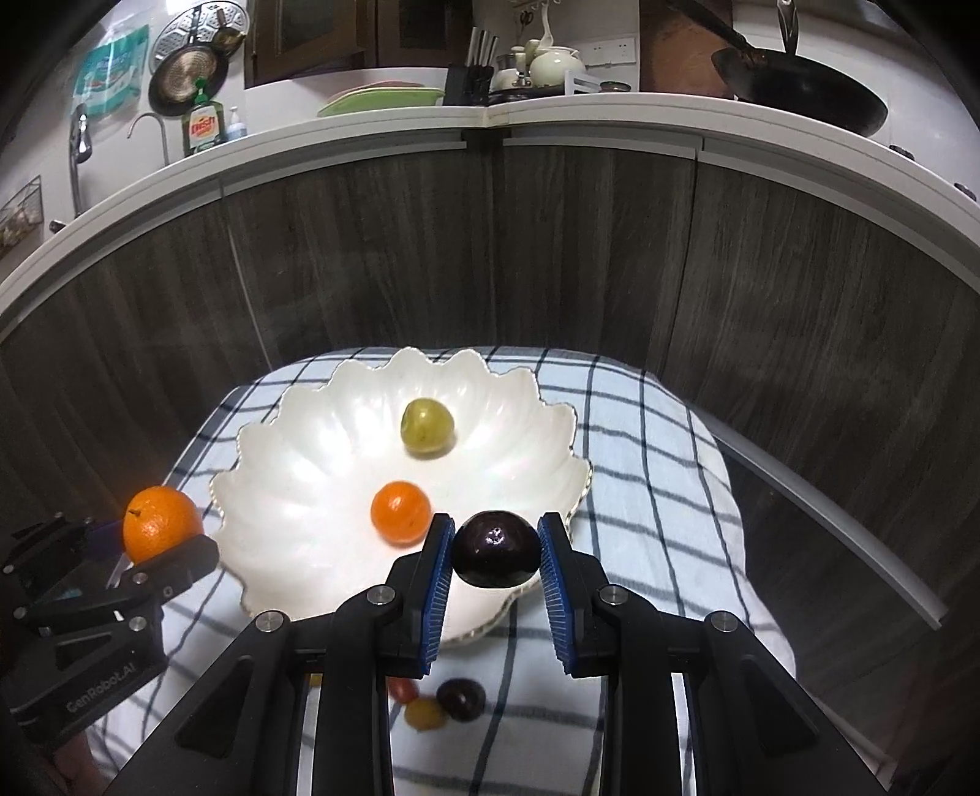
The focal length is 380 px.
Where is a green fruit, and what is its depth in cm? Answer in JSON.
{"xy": [427, 425], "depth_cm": 31.1}
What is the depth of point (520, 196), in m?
0.54
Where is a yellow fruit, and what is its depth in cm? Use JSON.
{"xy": [425, 713], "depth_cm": 16.2}
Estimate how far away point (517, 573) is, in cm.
10.8
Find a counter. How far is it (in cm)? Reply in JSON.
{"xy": [551, 116], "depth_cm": 38.9}
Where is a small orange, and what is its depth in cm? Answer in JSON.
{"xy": [400, 511], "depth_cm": 24.7}
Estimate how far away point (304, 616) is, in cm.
19.7
